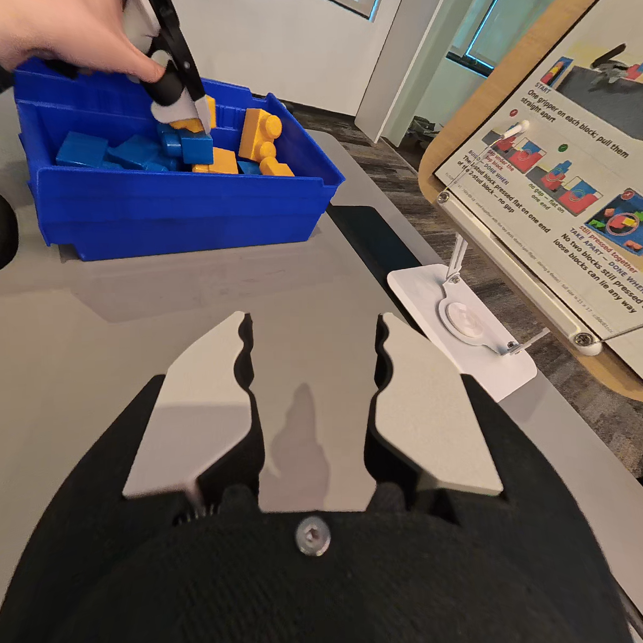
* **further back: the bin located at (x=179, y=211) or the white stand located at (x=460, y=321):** the white stand
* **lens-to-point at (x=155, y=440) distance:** 69 millimetres
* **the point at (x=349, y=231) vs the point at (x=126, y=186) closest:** the point at (x=126, y=186)
